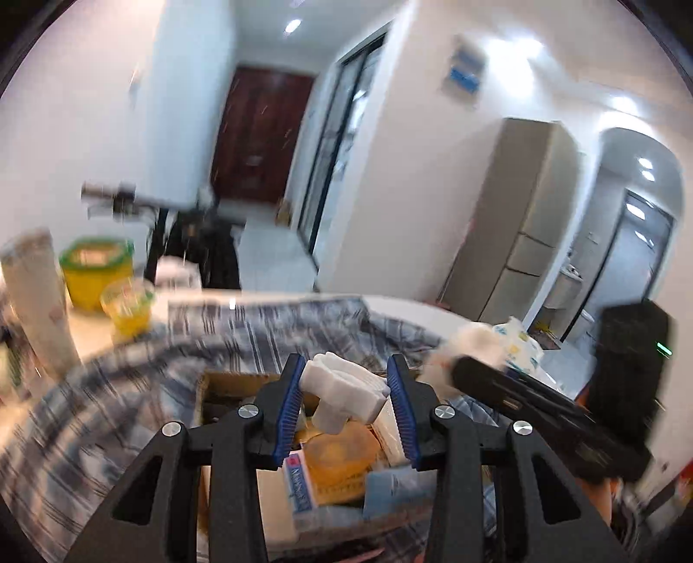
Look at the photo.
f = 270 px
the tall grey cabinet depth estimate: 1.41 m
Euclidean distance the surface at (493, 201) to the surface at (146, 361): 1.97 m
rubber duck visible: no
